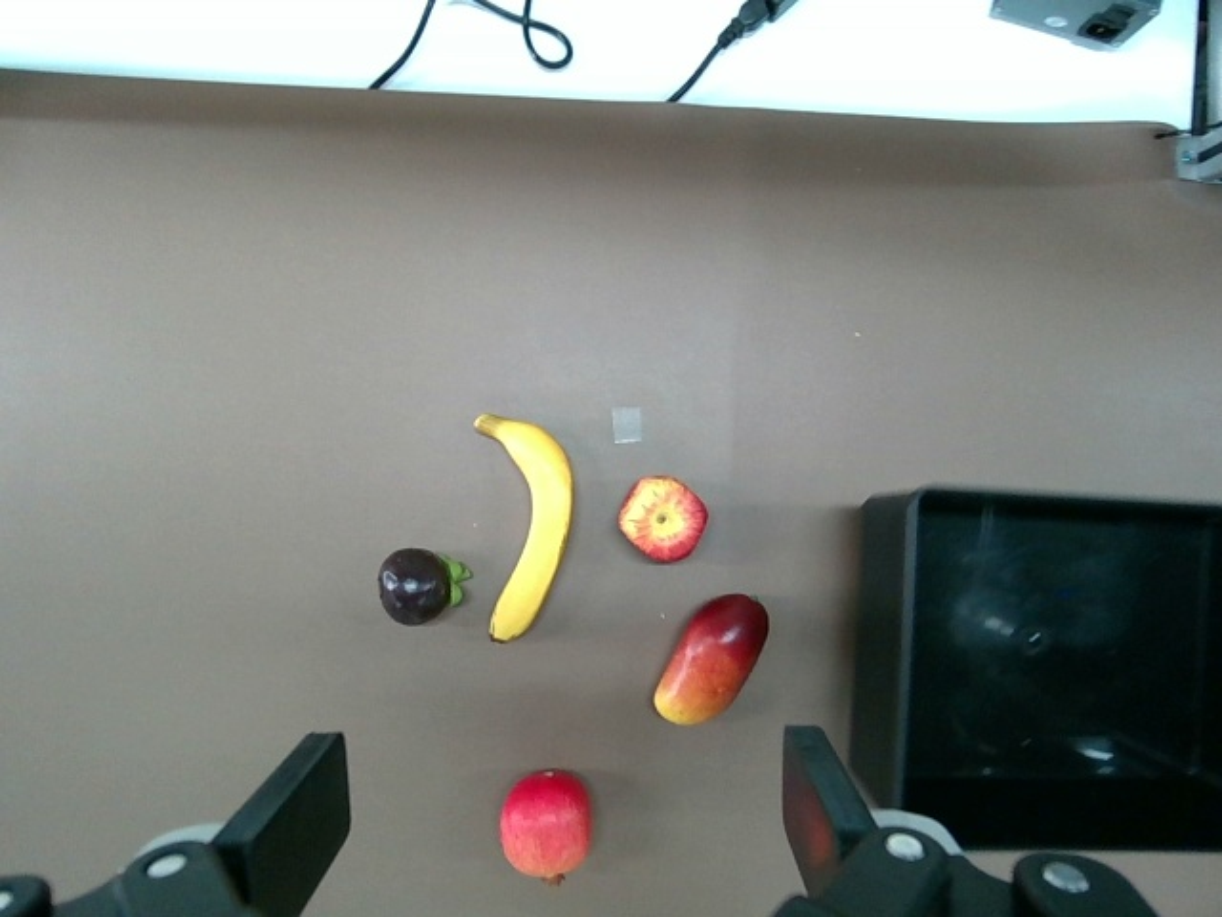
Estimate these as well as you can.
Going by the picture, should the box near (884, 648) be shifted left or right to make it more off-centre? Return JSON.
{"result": "right"}

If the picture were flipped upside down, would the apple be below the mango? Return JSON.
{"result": "yes"}

